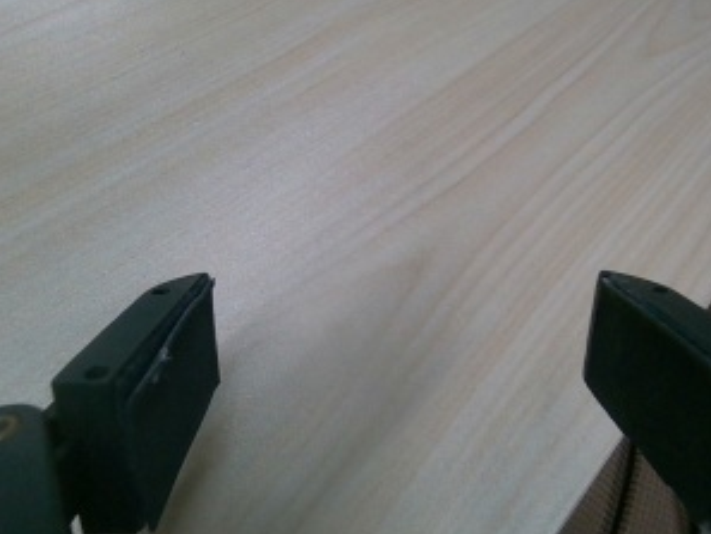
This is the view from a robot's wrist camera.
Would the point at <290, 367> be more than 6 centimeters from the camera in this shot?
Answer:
Yes.
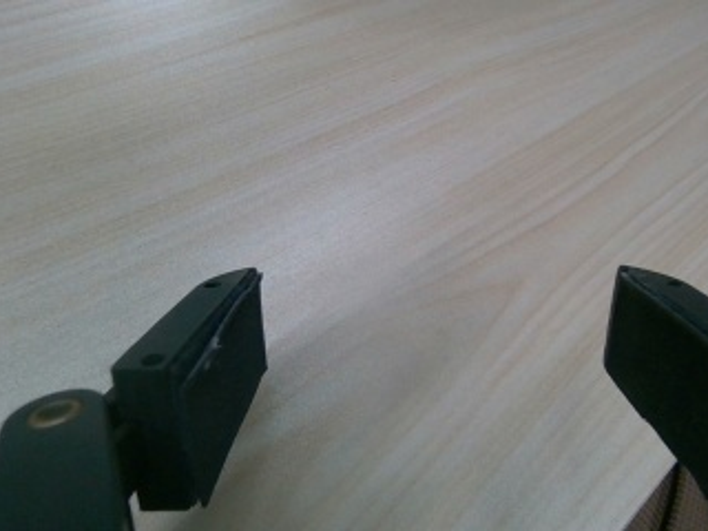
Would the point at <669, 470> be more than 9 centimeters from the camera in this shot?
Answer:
Yes.
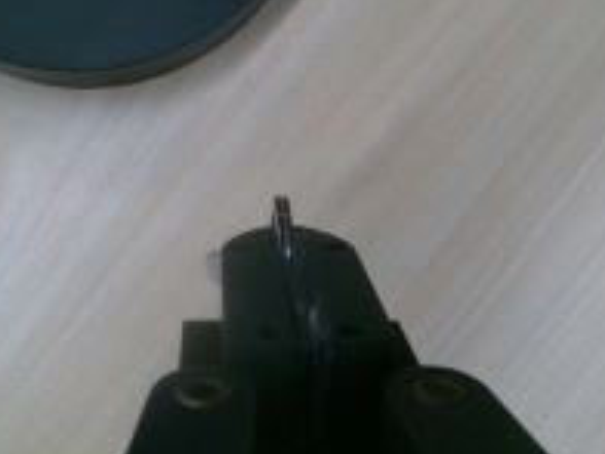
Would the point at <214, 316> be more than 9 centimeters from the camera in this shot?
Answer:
Yes.
